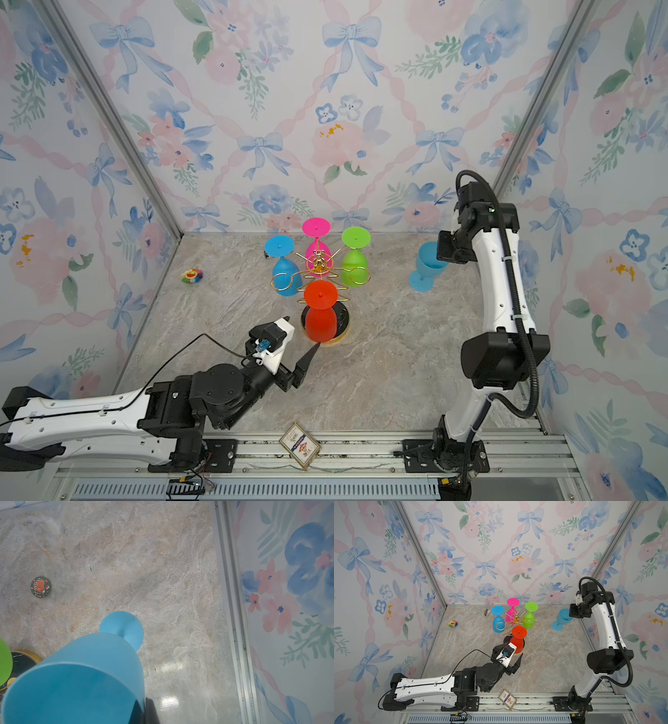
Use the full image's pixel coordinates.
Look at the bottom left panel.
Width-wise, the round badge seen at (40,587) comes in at 5.1 centimetres.
